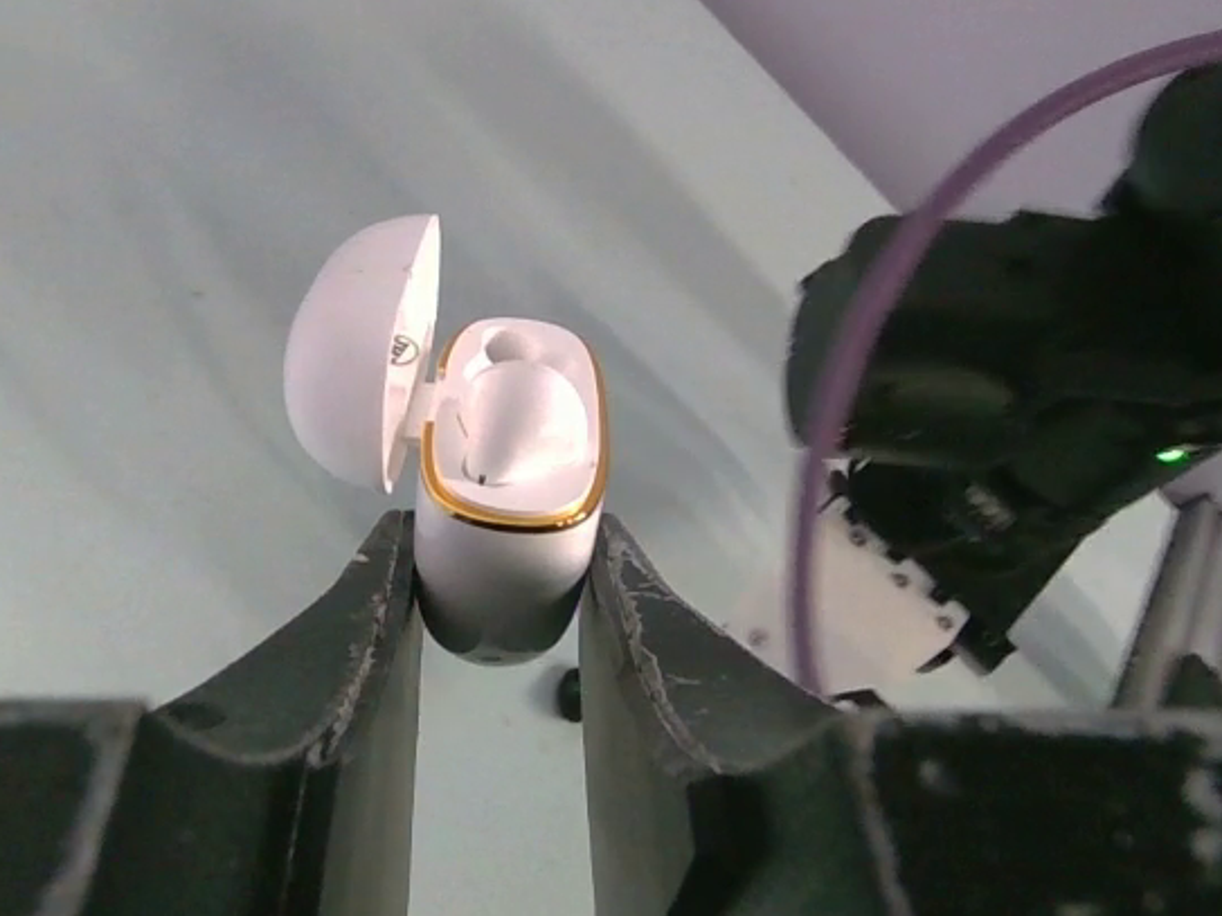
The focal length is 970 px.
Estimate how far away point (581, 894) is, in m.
0.35
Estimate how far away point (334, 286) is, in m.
0.12
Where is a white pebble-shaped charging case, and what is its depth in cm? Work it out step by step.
Pixel: (498, 410)
Edge pixels: (343, 246), (575, 586)
Apparent size = √((575 − 343)² + (586 − 246)²) = 412 px
True size ≈ 5.1 cm
Distance from the camera = focal length × true size / apparent size = 970 × 5.1 / 412 = 12.0 cm
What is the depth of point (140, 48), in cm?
47.7
